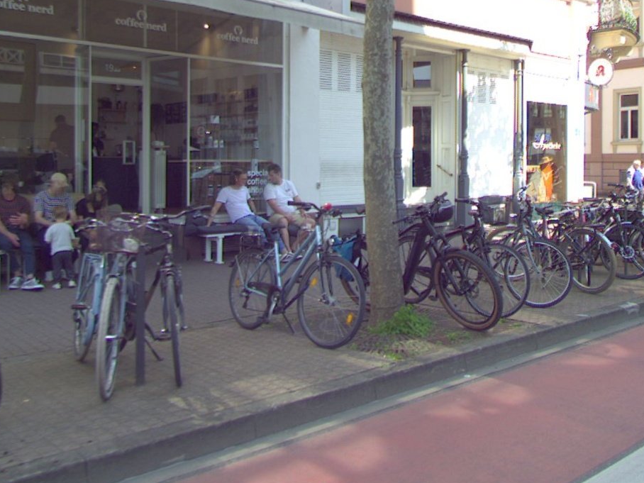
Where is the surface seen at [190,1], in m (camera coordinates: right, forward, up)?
(-1.48, 7.70, 2.60)

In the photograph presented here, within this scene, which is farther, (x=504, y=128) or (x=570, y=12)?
(x=570, y=12)

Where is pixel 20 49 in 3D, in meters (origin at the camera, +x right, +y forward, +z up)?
(-6.06, 13.95, 3.72)

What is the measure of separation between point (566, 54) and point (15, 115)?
1299 centimetres

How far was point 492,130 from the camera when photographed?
1608cm

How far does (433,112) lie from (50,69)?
27.5 ft

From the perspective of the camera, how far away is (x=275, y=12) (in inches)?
335

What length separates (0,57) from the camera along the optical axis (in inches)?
540

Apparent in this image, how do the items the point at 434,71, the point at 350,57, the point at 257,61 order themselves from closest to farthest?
the point at 257,61, the point at 350,57, the point at 434,71

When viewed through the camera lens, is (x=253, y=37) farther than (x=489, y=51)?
No

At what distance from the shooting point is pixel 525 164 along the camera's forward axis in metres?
16.7

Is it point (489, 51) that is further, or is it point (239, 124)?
point (489, 51)

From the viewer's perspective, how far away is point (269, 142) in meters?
12.1

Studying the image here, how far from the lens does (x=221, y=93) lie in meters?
13.6

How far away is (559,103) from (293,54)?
30.7 ft

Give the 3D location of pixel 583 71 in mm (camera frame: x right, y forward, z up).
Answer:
(6882, 18071, 4308)

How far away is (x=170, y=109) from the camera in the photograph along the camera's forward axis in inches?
611

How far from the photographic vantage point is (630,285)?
8452mm

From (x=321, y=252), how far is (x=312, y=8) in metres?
4.51

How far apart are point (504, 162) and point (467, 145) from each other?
1.62 metres

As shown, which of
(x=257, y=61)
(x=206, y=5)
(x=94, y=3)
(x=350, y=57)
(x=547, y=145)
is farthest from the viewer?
(x=547, y=145)

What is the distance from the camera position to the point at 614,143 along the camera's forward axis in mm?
31450

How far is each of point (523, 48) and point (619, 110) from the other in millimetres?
18440
